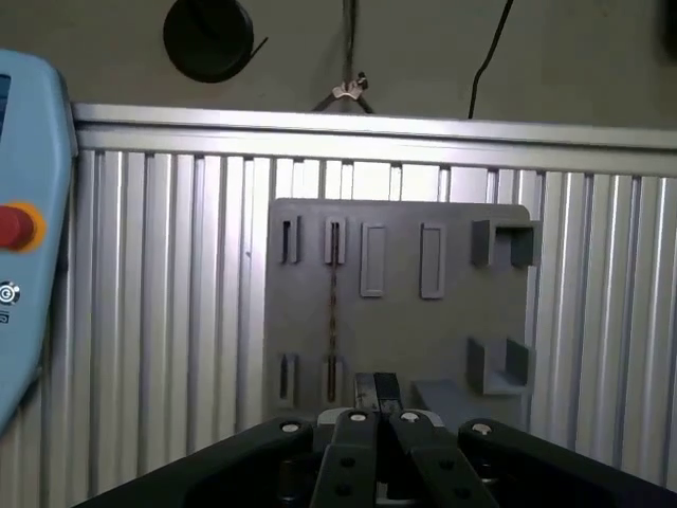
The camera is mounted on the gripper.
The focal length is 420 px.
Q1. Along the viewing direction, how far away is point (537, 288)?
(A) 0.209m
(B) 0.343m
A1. (B) 0.343m

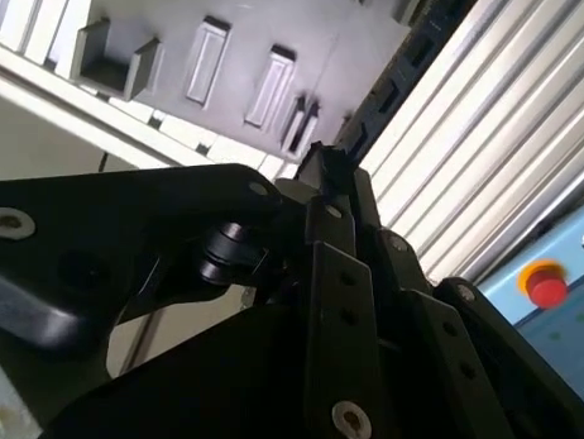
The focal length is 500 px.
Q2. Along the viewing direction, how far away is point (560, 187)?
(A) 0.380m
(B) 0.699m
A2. (A) 0.380m

